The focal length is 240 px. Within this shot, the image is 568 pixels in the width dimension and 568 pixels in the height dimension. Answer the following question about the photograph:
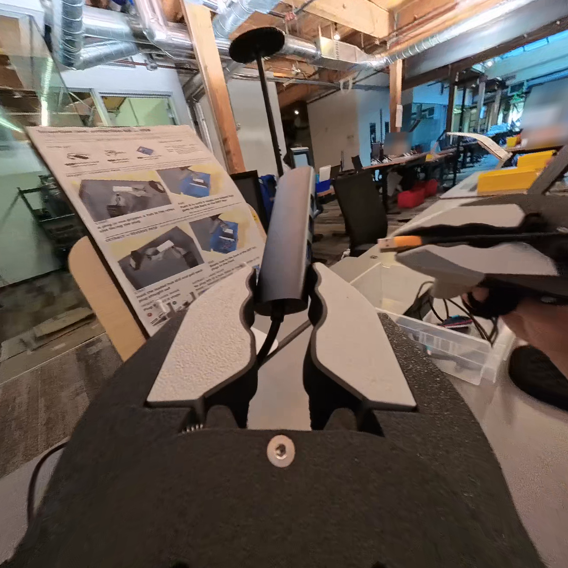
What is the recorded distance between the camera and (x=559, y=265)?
15.3 centimetres

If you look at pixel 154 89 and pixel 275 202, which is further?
pixel 154 89

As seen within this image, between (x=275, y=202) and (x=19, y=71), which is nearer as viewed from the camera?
(x=275, y=202)

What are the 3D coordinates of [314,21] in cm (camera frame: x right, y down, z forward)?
(52.4, -453.2, 411.8)

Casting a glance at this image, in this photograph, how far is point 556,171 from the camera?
0.605m

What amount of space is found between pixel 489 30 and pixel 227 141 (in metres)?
5.280

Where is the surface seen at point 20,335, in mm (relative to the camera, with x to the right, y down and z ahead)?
(-2951, 582, 2670)

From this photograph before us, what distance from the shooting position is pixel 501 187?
1.579m

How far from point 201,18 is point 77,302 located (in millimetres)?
3747

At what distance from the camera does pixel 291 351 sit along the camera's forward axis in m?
0.549

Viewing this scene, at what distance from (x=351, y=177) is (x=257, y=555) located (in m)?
1.704

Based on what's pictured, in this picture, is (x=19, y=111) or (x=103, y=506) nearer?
(x=103, y=506)

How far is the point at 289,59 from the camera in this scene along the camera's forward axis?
4.708m

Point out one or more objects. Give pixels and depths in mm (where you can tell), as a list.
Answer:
- board (147, 215): 406 mm
- clear plastic box (445, 341)
- dark grey USB hub (287, 233): 134 mm
- plug (402, 243): 186 mm

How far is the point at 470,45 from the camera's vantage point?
4.397m

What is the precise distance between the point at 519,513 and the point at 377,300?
0.456 m

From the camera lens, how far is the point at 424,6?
4.350 metres

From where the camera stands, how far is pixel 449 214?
0.187m
